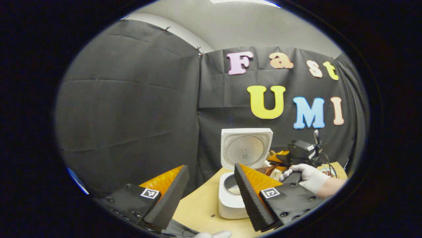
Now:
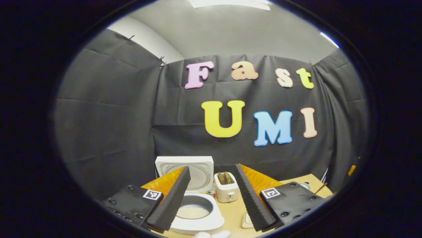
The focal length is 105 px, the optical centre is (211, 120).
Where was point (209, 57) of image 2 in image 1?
[246, 47]
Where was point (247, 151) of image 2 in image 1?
[287, 133]
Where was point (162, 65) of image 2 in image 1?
[200, 54]
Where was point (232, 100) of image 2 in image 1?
[274, 85]
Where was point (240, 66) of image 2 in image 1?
[277, 56]
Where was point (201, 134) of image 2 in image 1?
[247, 115]
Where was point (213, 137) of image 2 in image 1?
[258, 118]
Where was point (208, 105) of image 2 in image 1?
[254, 89]
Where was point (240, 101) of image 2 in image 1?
[282, 87]
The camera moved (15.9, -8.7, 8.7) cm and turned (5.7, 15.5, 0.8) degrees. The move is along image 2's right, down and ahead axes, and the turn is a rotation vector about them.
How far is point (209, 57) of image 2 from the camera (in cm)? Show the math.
In image 1: (246, 47)
Lens distortion: too large to triangulate
Depth by eye ≈ 100.3 cm
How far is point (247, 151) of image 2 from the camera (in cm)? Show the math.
In image 1: (287, 133)
Lens distortion: too large to triangulate
Depth by eye ≈ 81.3 cm
